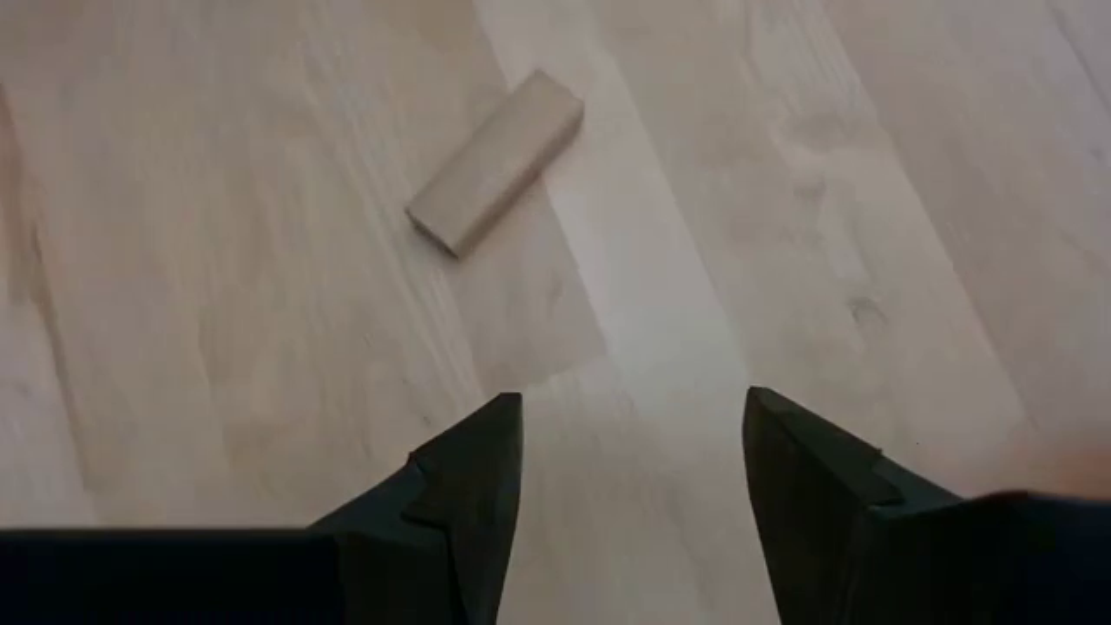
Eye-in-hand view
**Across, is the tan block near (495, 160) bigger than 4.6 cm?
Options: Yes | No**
No

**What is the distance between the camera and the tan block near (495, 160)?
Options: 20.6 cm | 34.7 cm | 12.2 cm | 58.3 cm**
20.6 cm

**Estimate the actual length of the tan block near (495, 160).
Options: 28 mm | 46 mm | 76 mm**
76 mm

